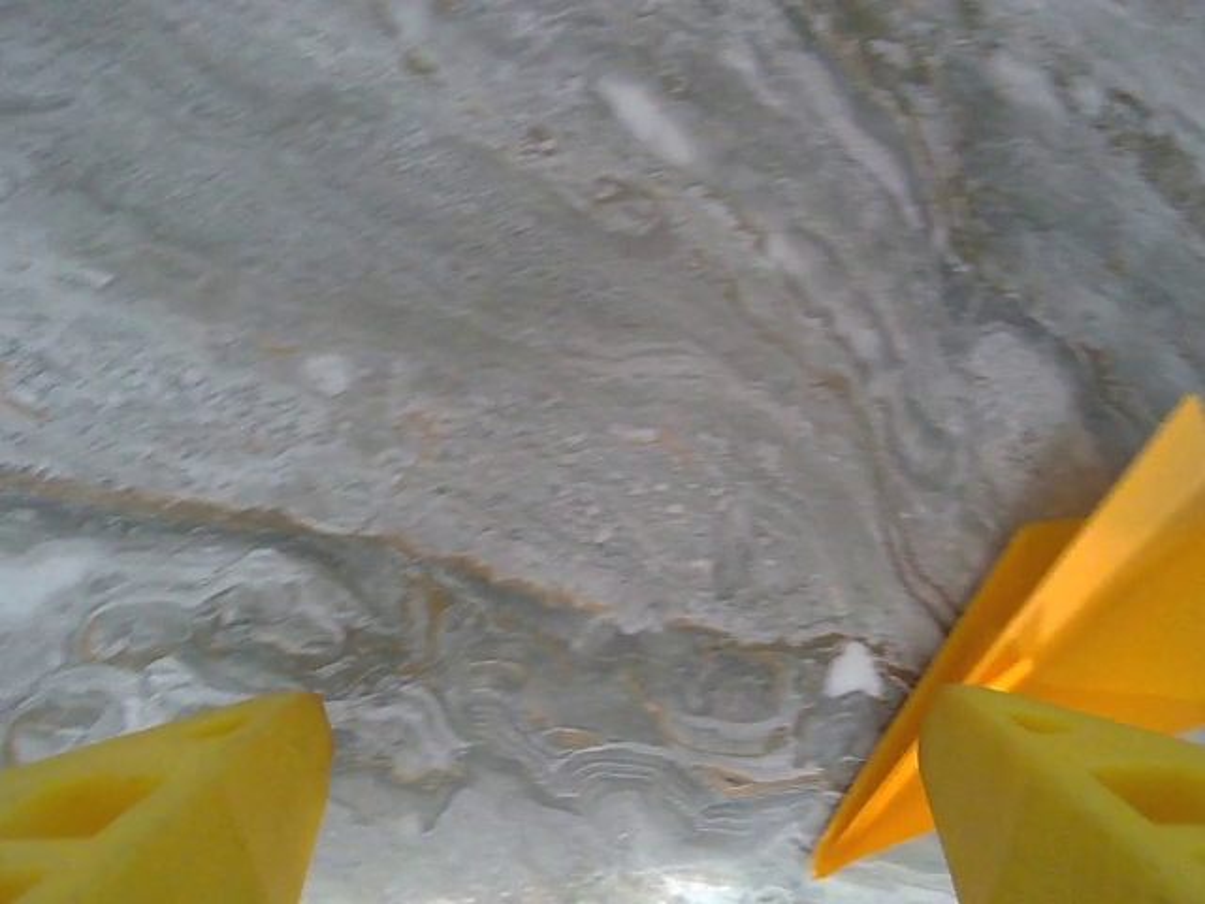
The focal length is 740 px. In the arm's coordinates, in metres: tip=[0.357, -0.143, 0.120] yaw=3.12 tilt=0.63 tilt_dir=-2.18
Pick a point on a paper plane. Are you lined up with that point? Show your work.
Paper plane: at (1072, 622)
Where the gripper would land if lowered vertically: (470, 612)
Error right in the picture ~ 0.196 m
Error up in the picture ~ -0.012 m
Picture right, in the arm's axes = (cos(yaw), sin(yaw)) = (cos(3.12), sin(3.12)) = (-1.000, 0.022)
Picture up, in the arm's axes = (-sin(yaw), cos(yaw)) = (-0.022, -1.000)
Move = error right * picture right + error up * picture up = 0.196 * (-1.000, 0.022) + (-0.012) * (-0.022, -1.000) = (-0.196, 0.016) m
Target = tip + move = (0.357, -0.143) + (-0.196, 0.016) = (0.161, -0.127) m
Distance to move = sqrt((-0.196)**2 + 0.016**2) = 0.197 m
Lined up (within 0.02 m)? 0.197 >= 0.02, so no
